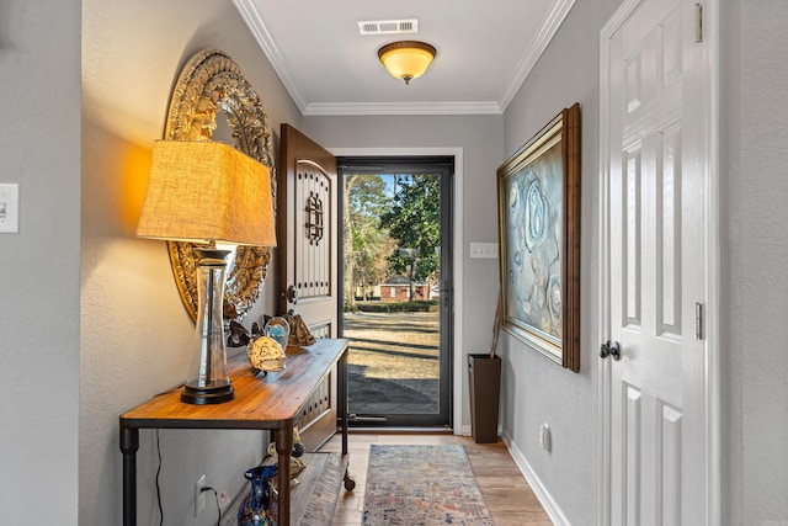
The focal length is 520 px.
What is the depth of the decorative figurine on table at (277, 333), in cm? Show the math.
Opposite edges: (284, 318), (284, 351)
True size: about 14.0 cm
Size in pixels = 351 - 318 = 33 px
Distance from the camera = focal length * true size / size in pixels = 520 * 14.0 / 33 = 220.6 cm
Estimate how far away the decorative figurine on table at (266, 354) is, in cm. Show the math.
Opposite edges: (247, 355), (285, 355)
True size: about 13.8 cm
Size in pixels = 285 - 247 = 38 px
Distance from the camera = focal length * true size / size in pixels = 520 * 13.8 / 38 = 188.8 cm
